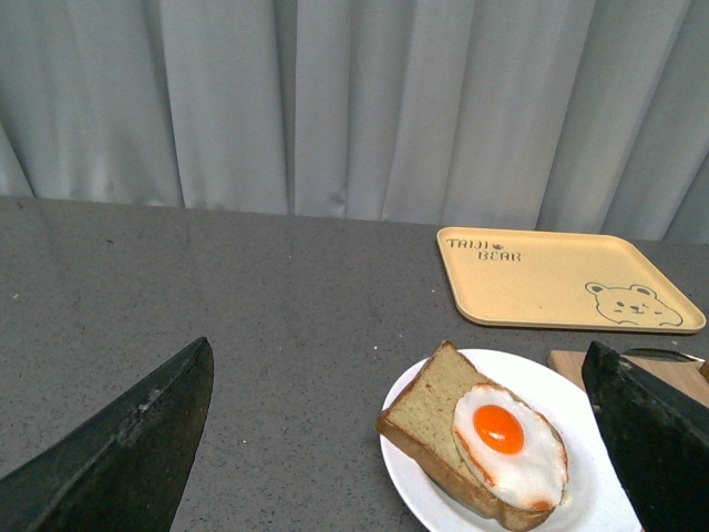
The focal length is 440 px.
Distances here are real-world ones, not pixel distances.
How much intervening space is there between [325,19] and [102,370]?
0.49 meters

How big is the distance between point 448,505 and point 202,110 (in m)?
0.60

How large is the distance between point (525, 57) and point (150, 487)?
661 mm

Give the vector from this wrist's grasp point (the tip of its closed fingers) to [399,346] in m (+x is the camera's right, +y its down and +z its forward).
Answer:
(0.041, 0.060, 0.386)

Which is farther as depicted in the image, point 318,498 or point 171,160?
point 171,160

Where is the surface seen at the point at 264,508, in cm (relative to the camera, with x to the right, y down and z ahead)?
(-6.7, 17.6, 32.9)

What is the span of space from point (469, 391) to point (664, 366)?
26.4cm

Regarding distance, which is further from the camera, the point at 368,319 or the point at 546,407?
the point at 368,319

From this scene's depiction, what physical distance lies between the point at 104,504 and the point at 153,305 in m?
0.51

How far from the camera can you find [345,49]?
0.59 m

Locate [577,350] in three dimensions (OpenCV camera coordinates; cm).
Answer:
(25.6, 9.0, 50.2)

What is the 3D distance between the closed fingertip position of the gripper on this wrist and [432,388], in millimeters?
269

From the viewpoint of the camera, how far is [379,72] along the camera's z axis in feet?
2.01

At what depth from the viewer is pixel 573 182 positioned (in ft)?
2.27

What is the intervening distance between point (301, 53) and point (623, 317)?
1.758 feet

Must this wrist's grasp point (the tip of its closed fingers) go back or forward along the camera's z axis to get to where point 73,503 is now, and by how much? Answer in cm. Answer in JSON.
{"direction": "back", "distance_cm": 4.4}

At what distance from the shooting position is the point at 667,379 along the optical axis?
0.45m

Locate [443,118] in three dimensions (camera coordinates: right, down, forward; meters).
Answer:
(0.129, -0.222, 0.635)

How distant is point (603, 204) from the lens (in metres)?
0.70

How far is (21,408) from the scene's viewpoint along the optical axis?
0.39 m

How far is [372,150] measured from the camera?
678 mm

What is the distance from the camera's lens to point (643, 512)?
81 mm

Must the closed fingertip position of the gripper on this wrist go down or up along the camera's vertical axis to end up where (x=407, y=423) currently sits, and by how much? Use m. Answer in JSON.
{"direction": "down", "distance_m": 0.095}

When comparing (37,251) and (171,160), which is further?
(171,160)

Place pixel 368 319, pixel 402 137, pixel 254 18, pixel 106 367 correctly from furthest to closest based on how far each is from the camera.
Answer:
pixel 402 137 → pixel 254 18 → pixel 368 319 → pixel 106 367

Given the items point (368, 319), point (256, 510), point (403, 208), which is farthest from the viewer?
point (403, 208)

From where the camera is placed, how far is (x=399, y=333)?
19.95 inches
